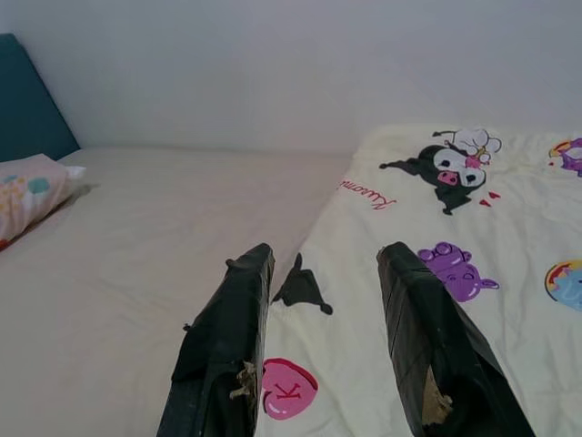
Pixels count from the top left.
Query: What is the depth value of the surface at (x=259, y=289)?
1: 0.174 meters
2: 0.080 meters
3: 0.379 meters
4: 0.825 meters
Result: 2
Query: Let me know whether the surface at (x=205, y=211) is farther from the camera than 2 meters.
1: Yes
2: No
Result: 2
Query: Depth order question: does the surface at (x=40, y=282) come after the surface at (x=71, y=192) going away from the camera?
1: Yes
2: No
Result: 2
Query: What's the camera's distance to the surface at (x=184, y=29)?
1: 1.674 meters
2: 0.963 meters
Result: 2
Query: How far does the camera sit from the surface at (x=376, y=394)?
1: 0.249 meters
2: 0.405 meters
Result: 2
Query: depth of the surface at (x=222, y=48)
1: 0.216 meters
2: 0.354 meters
3: 0.580 meters
4: 0.950 meters
Result: 4
